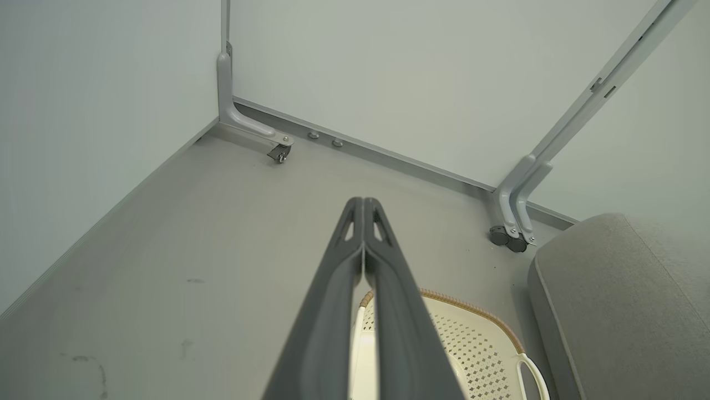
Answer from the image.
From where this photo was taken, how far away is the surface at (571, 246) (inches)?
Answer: Around 23.5 in
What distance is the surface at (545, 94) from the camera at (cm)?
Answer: Around 72.7 cm
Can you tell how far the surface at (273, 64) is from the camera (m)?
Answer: Around 0.753 m
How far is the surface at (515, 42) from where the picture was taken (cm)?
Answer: Around 65.6 cm
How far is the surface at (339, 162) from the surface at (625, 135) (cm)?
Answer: Around 85.3 cm
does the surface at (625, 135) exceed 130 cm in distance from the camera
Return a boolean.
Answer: False
